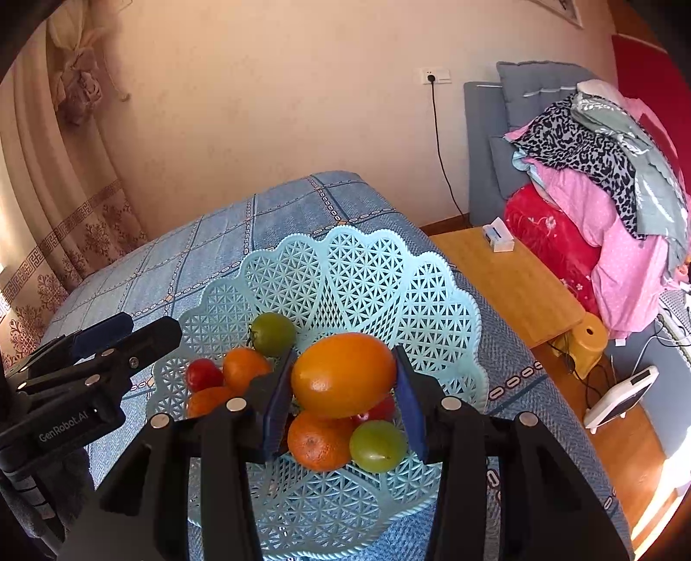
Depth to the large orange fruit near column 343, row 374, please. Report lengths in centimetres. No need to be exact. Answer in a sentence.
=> The distance between the lens and the large orange fruit near column 343, row 374 is 9 cm.
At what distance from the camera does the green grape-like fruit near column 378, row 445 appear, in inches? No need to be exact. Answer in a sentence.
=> The green grape-like fruit near column 378, row 445 lies at roughly 4 in from the camera.
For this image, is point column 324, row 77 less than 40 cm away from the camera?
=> No.
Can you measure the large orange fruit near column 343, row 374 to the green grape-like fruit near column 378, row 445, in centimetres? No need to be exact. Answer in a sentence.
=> The large orange fruit near column 343, row 374 and the green grape-like fruit near column 378, row 445 sit about 4 cm from each other.
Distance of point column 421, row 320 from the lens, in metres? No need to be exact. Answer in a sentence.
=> Seen from the camera, point column 421, row 320 lies at a depth of 0.16 m.
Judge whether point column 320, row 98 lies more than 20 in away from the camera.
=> Yes.
